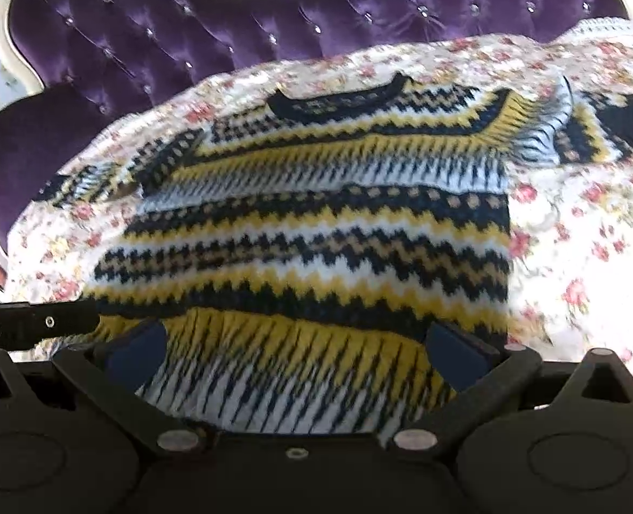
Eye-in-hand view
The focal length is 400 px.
Estimate how far from the lens the point at (387, 126) is.
Answer:
387 millimeters
Find the depth of the point at (217, 86).
Answer:
657 millimeters
Going by depth from the camera, is the point at (102, 184) the nearer one relative to the point at (446, 145)? Yes or no?
Answer:
no
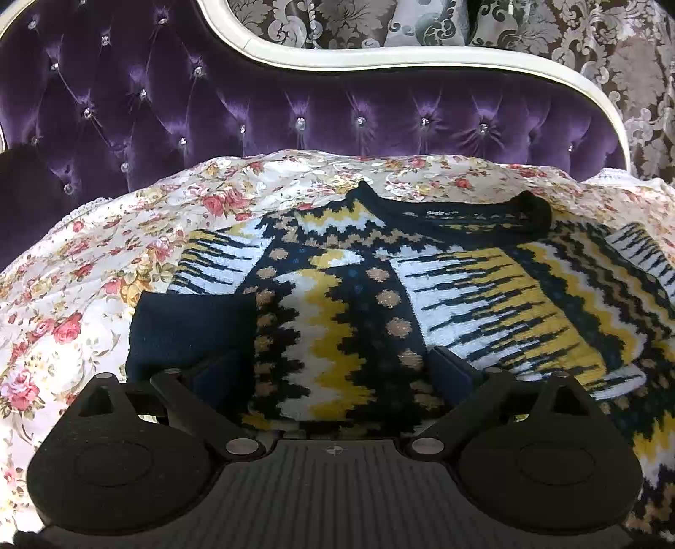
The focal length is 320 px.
Estimate how far from the lens the point at (341, 232) is.
Answer:
230 millimeters
Find the depth of the point at (564, 268).
Answer:
169 millimeters
Going by depth from the camera, is the point at (580, 322) the nearer one relative to the point at (149, 114)? Yes or no?
Answer:
yes
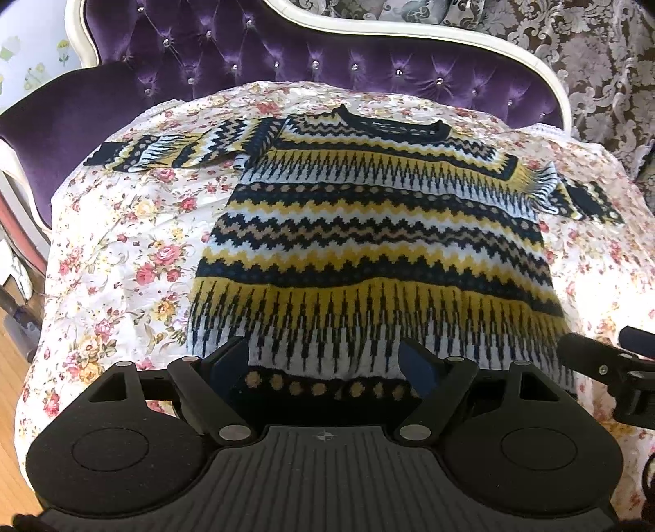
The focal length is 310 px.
Estimate how far from the lens the point at (433, 87) is.
Answer:
548 millimeters
Find the depth of the point at (554, 327).
Answer:
236 millimeters
Going by depth from the camera, is the point at (372, 37) the nearer one relative to the point at (468, 300)? Yes or no?
Answer:
no
